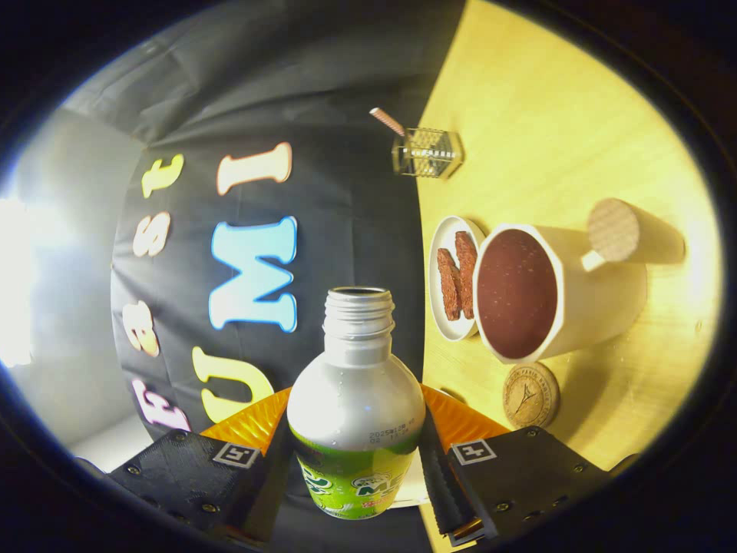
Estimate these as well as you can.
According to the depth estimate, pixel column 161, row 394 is 61 centimeters from the camera.
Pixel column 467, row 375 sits 34 centimeters from the camera.
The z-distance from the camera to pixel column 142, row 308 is 65 centimeters.
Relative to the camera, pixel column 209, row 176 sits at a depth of 71 centimeters.
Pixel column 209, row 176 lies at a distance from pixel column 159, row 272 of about 44 centimeters.
